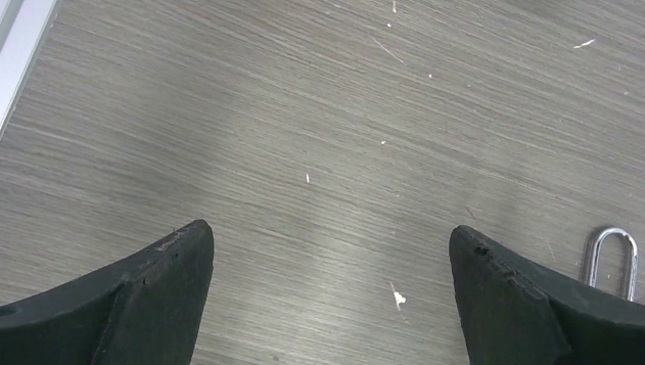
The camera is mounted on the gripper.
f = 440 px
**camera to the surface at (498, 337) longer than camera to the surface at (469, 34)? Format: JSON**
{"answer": false}

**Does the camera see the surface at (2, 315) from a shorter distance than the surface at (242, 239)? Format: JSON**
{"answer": true}

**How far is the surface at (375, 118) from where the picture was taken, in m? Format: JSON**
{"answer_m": 0.364}

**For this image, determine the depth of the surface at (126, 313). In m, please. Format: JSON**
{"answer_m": 0.089}

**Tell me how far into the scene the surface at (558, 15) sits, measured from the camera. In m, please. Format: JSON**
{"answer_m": 0.398}

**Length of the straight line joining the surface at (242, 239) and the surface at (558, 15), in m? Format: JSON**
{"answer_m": 0.348}

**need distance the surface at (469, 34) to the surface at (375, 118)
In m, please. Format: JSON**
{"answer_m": 0.117}

